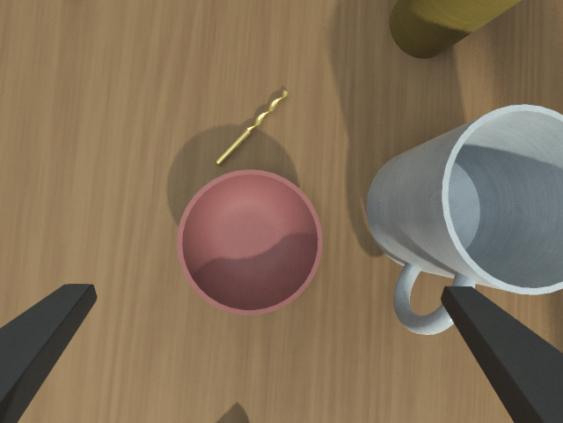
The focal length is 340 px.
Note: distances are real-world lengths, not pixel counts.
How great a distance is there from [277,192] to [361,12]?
0.151 metres

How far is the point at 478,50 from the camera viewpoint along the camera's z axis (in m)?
0.259

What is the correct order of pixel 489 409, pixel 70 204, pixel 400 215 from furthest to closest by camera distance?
pixel 489 409 → pixel 70 204 → pixel 400 215

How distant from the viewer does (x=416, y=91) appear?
9.88 inches

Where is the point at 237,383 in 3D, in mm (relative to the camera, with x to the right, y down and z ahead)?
(-30, 114, 224)

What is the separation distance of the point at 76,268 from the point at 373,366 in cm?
20.9

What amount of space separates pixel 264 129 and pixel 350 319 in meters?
0.145

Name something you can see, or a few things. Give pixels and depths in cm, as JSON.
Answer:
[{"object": "bowl", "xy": [249, 242], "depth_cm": 22.6}, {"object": "mug", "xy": [484, 205], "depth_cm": 24.4}]

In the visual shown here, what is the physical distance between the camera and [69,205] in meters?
0.217

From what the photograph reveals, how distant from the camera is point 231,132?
0.762ft

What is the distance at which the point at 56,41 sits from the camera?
0.725 ft

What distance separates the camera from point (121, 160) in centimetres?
22.2

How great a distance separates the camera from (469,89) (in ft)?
0.841

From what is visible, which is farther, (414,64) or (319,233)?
(414,64)

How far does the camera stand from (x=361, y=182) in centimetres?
24.2

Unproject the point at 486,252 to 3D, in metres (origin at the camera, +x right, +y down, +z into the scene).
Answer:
(0.136, 0.027, 0.224)

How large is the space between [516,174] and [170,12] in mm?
251

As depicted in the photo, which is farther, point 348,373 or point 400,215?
point 348,373
